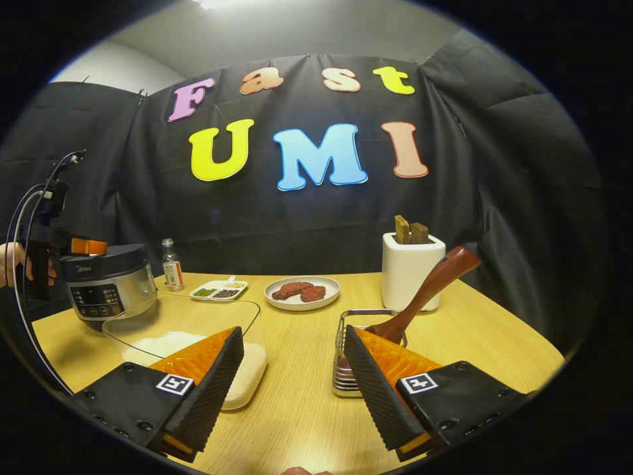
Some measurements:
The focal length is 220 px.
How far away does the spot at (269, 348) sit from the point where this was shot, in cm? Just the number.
30.5
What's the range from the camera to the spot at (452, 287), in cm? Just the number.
47.4
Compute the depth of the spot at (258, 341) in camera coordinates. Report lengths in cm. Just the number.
31.8
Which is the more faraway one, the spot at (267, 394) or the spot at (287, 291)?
spot at (287, 291)
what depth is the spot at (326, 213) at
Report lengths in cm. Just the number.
78.1
